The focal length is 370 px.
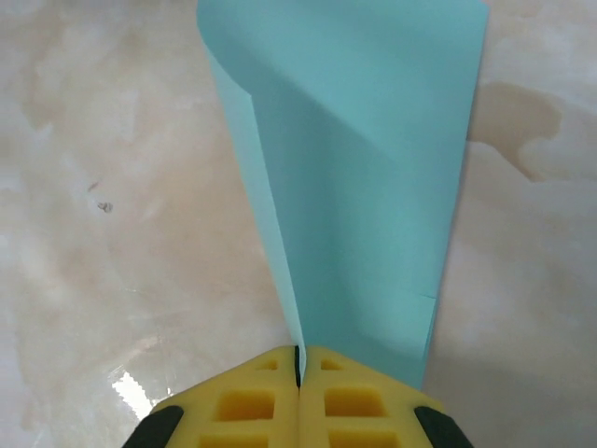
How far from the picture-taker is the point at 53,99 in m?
0.142

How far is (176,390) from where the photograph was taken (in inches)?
4.00

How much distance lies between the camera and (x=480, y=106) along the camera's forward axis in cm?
11.5

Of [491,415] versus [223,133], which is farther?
[223,133]

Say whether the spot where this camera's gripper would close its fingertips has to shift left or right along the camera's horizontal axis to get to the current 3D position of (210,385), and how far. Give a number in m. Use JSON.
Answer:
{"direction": "left", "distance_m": 0.018}

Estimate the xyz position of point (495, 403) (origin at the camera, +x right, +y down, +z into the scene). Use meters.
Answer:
(0.049, 0.043, 0.090)

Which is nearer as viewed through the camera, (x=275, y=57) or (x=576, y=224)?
(x=576, y=224)

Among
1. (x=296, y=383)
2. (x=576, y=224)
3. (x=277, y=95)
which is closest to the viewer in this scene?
(x=296, y=383)

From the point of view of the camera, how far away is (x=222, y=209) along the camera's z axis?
117 mm

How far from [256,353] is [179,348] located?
0.075 ft

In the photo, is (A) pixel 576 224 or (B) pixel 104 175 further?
(B) pixel 104 175

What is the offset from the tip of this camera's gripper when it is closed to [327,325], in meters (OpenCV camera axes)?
(0.007, -0.009, 0.007)

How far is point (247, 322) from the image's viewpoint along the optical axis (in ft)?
0.344

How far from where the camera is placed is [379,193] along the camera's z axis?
108 mm

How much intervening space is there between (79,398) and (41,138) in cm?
9.5

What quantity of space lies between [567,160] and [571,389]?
0.063 metres

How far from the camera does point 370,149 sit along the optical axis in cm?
11.2

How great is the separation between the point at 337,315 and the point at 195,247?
48 mm

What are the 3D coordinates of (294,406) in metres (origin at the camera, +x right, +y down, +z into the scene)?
(-0.001, 0.031, 0.063)

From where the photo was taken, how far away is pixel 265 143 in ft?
0.396

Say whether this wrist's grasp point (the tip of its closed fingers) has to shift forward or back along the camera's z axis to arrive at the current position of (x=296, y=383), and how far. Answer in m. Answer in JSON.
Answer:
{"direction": "back", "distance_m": 0.022}

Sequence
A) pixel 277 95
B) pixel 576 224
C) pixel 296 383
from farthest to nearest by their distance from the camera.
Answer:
1. pixel 277 95
2. pixel 576 224
3. pixel 296 383

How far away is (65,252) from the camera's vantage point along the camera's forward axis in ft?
0.395

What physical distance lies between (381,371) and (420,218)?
4.3 cm

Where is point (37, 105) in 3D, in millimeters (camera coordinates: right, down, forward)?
(-102, -48, 142)

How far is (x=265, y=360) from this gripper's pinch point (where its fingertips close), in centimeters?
1.6
